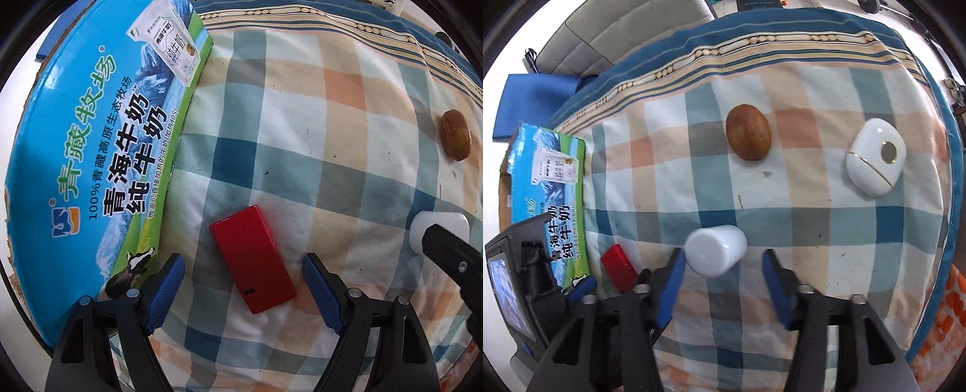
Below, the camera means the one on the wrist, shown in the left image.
width across the red flat case at (252, 259):
1.3 in
measured depth of the checked cloth at (302, 136):
4.3 in
closer: the milk carton box at (100, 157) or the red flat case at (252, 259):
the milk carton box
direct distance the checked cloth at (302, 136)–the milk carton box at (100, 157):
4.5 in
